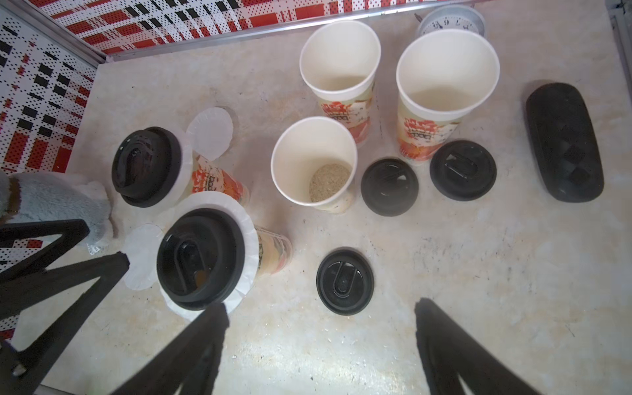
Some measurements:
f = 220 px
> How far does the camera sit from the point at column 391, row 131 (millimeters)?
Around 388 mm.
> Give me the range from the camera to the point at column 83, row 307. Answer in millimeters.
147 mm or so.
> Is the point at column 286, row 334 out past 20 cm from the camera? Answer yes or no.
yes
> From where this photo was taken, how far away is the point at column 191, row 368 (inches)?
That's 2.9 in.
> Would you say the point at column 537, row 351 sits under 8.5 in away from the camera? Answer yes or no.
no
